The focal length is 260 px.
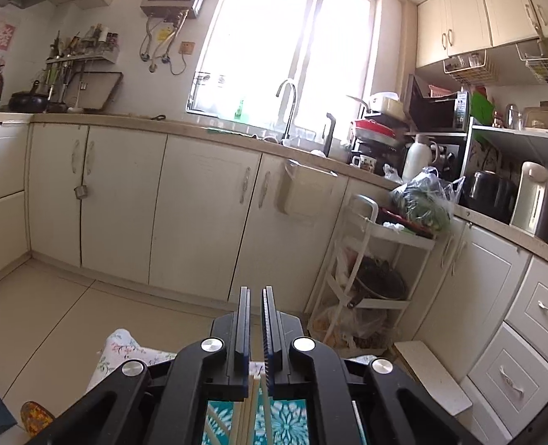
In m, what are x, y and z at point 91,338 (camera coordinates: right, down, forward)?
(-0.681, 0.441, 0.705)

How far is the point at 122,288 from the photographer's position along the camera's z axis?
105.0cm

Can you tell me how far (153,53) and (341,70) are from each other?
1.225m

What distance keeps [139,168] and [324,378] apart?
1026 mm

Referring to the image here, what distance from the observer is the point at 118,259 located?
98.7cm

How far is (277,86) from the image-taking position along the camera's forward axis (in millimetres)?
1439

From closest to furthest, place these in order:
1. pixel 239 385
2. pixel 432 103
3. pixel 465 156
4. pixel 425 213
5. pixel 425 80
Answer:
pixel 239 385
pixel 425 213
pixel 465 156
pixel 432 103
pixel 425 80

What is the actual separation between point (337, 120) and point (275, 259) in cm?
102.4

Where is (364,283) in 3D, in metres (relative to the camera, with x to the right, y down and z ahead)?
(0.373, 0.245, 0.970)

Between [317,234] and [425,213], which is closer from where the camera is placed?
[425,213]

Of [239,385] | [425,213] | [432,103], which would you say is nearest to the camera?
[239,385]

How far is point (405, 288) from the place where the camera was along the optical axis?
101.5 cm

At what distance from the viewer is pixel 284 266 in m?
1.104

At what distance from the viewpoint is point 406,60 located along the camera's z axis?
1.349 metres

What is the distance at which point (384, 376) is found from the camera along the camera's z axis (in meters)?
0.064

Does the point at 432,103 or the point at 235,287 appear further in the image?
the point at 432,103

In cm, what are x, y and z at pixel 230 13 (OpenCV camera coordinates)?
(-24.5, -138.9, 124.5)

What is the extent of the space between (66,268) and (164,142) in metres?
0.832

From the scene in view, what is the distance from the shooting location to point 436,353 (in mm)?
743

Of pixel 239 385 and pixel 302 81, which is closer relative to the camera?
pixel 239 385

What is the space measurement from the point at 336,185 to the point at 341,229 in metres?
0.185

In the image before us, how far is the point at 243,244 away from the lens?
3.440ft

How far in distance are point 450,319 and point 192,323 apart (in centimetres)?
106.2
